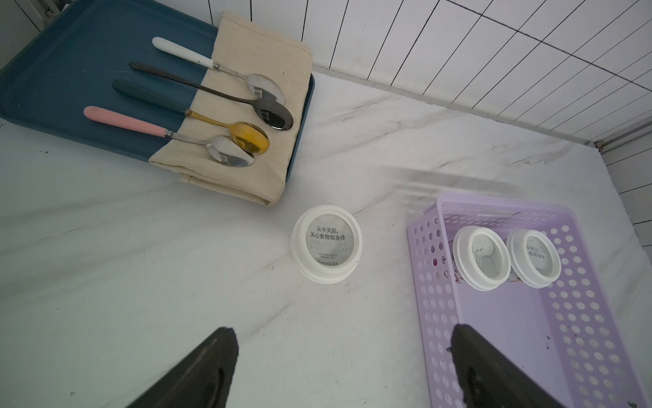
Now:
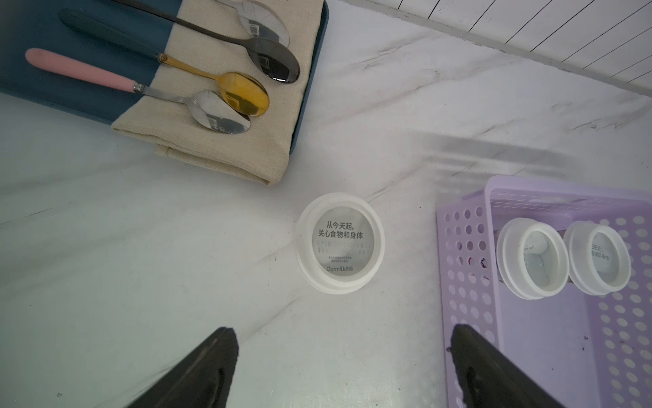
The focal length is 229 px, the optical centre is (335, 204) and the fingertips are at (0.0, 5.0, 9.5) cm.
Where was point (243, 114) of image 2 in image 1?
[249, 152]
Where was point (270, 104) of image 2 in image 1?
[270, 145]
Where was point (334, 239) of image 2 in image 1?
[322, 240]
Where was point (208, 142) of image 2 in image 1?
[223, 171]
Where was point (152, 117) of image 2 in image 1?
[180, 154]
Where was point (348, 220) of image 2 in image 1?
[333, 226]
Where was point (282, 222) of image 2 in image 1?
[278, 237]
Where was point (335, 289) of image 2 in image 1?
[325, 277]
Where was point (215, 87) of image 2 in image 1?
[228, 133]
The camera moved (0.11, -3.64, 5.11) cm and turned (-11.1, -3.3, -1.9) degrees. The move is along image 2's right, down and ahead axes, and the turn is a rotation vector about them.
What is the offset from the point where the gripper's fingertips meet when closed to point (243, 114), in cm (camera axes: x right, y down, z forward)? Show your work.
Same point in image 1: (249, 152)
Lens distortion: small
Corrected for the turn = (249, 152) rotated by (11.1, 3.3, 1.9) degrees = (261, 101)
Disparity in x = 261 − 243 = 18 px
Pixels from centre = 261 − 335 = -74 px
Depth = (focal length × move right − pixels from centre × move ahead) / disparity = (229 × 0.11 − (-74) × 5.11) / 18 = (25.19 − (-378.14)) / 18 = 403.33 / 18 = 22.4 cm
Right of the camera ≈ -9.1 cm
Down from the camera ≈ -8.3 cm
From the fingertips = (right, down, depth) − fingertips = (-9.1, -8.3, 22.4) − (0.0, 5.0, 9.5) = (-9.1, -13.3, 12.9) cm
If I closed now, would that point be between the fingertips? no
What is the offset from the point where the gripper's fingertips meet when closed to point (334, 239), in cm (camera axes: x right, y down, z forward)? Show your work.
Same point in image 1: (322, 240)
Lens distortion: small
Corrected for the turn = (322, 240) rotated by (11.1, 3.3, 1.9) degrees = (335, 195)
Disparity in y = 195 − 239 = -44 px
Pixels from centre = 195 − 204 = -9 px
Depth = (focal length × move down − pixels from centre × move ahead) / disparity = (229 × (-3.64) − (-9) × 5.11) / (-44) = (-833.56 − (-45.99)) / (-44) = -787.57 / (-44) = 17.9 cm
Right of the camera ≈ -0.1 cm
Down from the camera ≈ 2.5 cm
From the fingertips = (right, down, depth) − fingertips = (-0.1, 2.5, 17.9) − (0.0, 5.0, 9.5) = (-0.1, -2.5, 8.4) cm
If I closed now, would that point be between the fingertips? no
